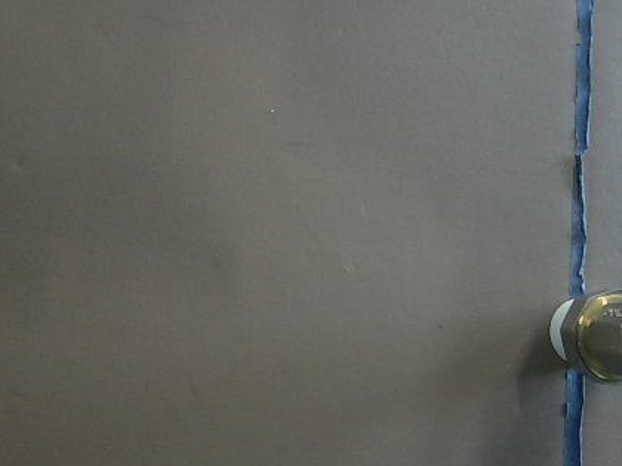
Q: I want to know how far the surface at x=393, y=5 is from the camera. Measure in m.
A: I'd say 0.331 meters.
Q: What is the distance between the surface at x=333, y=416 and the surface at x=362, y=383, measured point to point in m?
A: Estimated: 0.019 meters.
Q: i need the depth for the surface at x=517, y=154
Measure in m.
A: It's roughly 0.333 meters from the lens.
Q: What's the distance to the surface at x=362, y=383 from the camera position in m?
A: 0.316 meters, roughly.
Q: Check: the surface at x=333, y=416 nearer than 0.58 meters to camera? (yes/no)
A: Yes.
